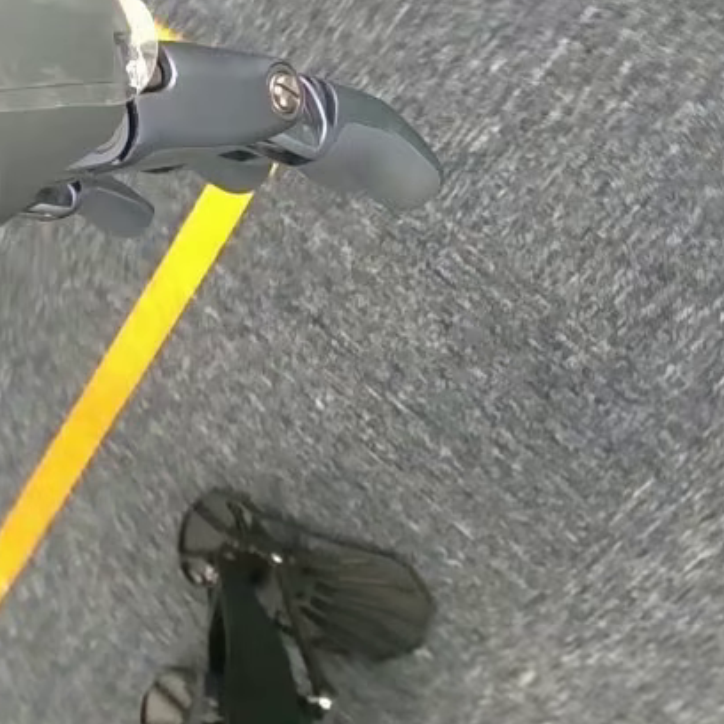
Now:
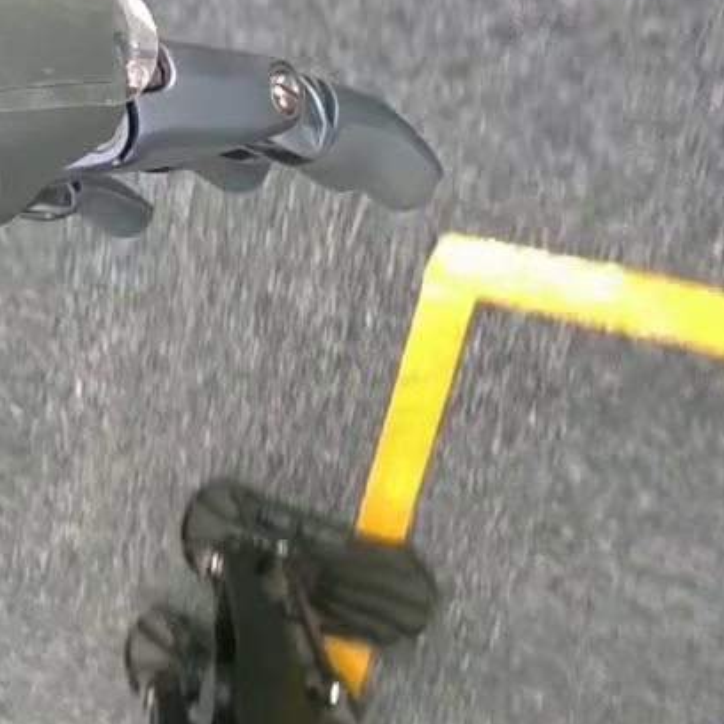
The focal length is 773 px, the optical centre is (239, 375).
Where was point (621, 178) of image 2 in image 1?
[628, 190]
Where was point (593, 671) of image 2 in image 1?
[590, 687]
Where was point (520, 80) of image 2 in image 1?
[528, 90]
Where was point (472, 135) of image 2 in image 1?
[479, 144]
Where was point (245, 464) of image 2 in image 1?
[244, 468]
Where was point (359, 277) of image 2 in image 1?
[363, 284]
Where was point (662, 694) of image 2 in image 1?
[660, 713]
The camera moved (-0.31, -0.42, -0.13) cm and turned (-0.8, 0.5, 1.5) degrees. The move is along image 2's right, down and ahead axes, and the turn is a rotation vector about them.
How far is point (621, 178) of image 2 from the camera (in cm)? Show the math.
Same point in image 1: (628, 190)
Lens distortion: small
Corrected for the turn = (628, 190) rotated by (0.8, -0.5, -1.5) degrees = (616, 169)
Disparity in y = 169 - 178 = -9 px, too small to triangulate
Depth by eye ≈ 36.2 cm
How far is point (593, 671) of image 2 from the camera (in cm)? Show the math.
Same point in image 1: (590, 687)
Lens distortion: small
Corrected for the turn = (590, 687) rotated by (0.8, -0.5, -1.5) degrees = (588, 664)
Disparity in y = 664 - 671 = -7 px, too small to triangulate
Depth by eye ≈ 40.0 cm
